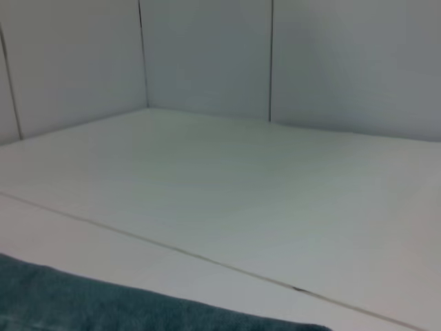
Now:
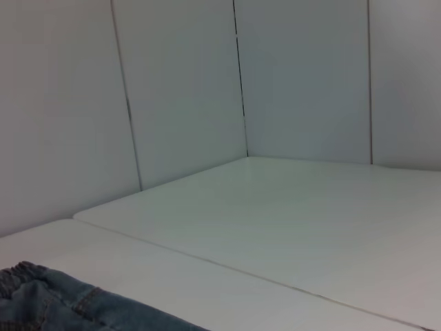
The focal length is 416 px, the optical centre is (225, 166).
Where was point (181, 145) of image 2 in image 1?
[69, 91]
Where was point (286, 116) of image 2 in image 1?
[189, 66]
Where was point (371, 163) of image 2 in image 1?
[269, 120]
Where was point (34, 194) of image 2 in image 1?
out of view
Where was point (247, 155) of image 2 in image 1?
[147, 106]
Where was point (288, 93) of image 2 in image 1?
[190, 42]
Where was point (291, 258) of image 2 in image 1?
[175, 217]
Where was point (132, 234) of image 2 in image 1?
[1, 190]
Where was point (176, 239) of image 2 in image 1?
[52, 196]
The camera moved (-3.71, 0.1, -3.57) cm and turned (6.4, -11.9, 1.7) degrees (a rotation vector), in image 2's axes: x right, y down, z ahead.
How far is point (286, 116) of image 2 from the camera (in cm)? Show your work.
Match in image 1: (189, 66)
Lens distortion: small
With the camera's turn undone = (189, 66) rotated by (-6.4, 11.9, -1.7) degrees = (273, 114)
Parallax in x = 273 - 286 = -13 px
Pixels from centre = 273 - 225 = 48 px
Depth = (focal length · move right - pixels from centre · move ahead) / parallax = (416 · (-3.71) - 48 · (-3.57)) / (-13) = (-1543.36 - (-171.36)) / (-13) = -1372 / (-13) = 105.5 cm
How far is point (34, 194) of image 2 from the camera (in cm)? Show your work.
Match in image 1: out of view, so can't triangulate
Depth by eye ≈ 79.6 cm
